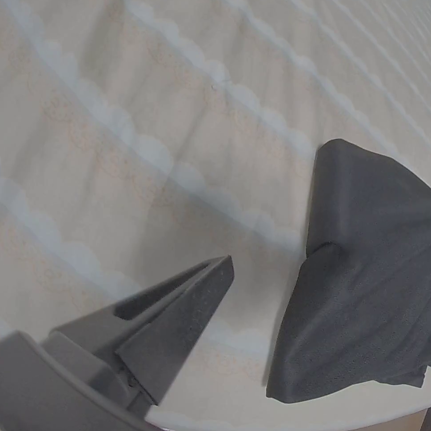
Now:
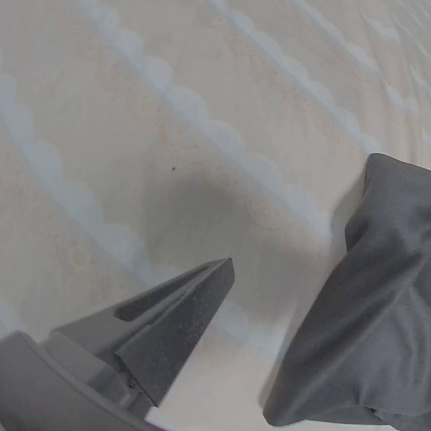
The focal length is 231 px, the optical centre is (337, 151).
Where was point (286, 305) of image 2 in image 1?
moved
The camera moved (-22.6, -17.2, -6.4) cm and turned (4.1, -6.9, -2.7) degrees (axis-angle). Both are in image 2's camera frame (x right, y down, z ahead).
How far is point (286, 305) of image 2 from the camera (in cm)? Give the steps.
Same point in image 1: it moved, so can't triangulate
Depth by eye: about 11.1 cm
